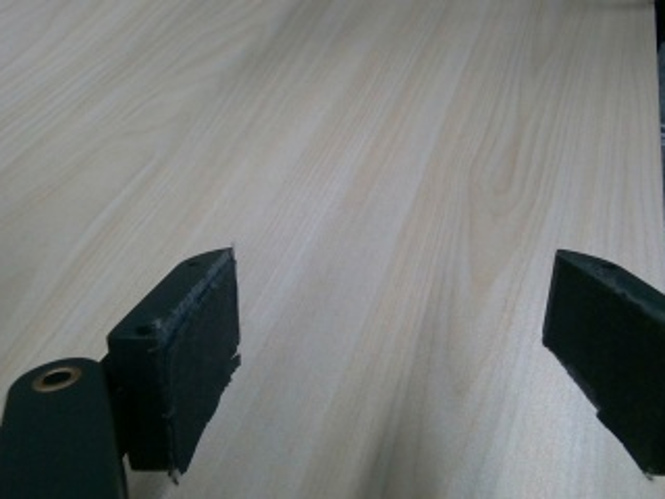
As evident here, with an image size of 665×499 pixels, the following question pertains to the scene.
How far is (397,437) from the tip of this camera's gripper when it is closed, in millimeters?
60

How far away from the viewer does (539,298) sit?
17.0 cm

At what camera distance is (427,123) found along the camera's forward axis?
0.229m

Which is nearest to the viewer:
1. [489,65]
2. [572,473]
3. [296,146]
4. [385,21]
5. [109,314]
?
[572,473]

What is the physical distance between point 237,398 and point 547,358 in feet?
0.355

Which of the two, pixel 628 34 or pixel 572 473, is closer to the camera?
pixel 572 473

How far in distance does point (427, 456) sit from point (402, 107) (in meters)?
0.172

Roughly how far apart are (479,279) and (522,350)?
0.032 metres

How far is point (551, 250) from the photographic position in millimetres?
182

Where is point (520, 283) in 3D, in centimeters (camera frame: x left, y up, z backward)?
(-7.4, -1.3, -17.3)

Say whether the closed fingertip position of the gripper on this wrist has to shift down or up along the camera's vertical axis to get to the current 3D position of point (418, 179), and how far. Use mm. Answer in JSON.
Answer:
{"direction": "up", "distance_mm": 40}

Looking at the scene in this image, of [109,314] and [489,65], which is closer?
[109,314]

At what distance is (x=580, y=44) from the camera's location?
270 millimetres

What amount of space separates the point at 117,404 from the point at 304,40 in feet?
0.848

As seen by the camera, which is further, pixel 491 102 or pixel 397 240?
pixel 491 102

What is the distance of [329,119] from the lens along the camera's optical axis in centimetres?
23.3

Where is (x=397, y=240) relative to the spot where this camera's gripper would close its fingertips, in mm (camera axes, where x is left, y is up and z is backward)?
(-12, 11, -75)

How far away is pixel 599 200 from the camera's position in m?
0.197

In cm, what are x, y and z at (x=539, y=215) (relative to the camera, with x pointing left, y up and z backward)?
(-9.1, 1.5, -19.3)

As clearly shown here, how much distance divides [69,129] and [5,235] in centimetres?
6.7

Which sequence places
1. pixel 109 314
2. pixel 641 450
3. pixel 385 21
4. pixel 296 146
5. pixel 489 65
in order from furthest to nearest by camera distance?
pixel 385 21
pixel 489 65
pixel 296 146
pixel 109 314
pixel 641 450

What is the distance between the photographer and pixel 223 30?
28.5 centimetres

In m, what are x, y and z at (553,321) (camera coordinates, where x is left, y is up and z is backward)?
(-0.048, -0.016, -0.095)

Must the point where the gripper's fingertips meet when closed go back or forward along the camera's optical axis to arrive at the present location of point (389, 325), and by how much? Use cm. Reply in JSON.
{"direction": "forward", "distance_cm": 5.2}

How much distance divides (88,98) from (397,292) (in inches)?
7.82

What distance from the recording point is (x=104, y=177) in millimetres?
212

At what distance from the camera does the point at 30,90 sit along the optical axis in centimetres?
25.2
